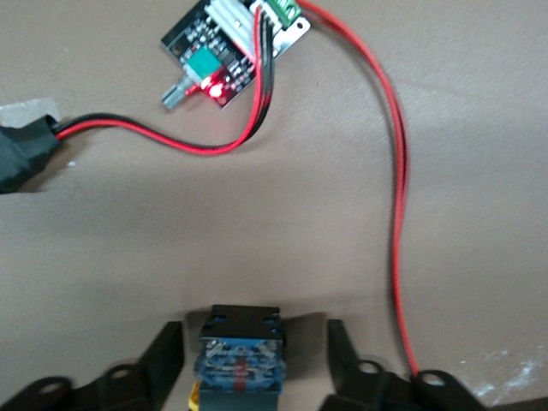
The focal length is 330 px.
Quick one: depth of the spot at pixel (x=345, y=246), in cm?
Maybe 15.6 cm.
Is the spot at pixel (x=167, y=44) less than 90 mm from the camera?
no
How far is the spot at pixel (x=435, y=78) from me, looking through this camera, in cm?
Roughly 14.6 cm from the viewpoint.
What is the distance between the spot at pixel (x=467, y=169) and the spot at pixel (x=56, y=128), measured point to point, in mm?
Close to 181 mm.
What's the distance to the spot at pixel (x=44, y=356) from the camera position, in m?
I'd estimate 0.156 m.
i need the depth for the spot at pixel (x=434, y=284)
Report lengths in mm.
Estimated at 162 mm.
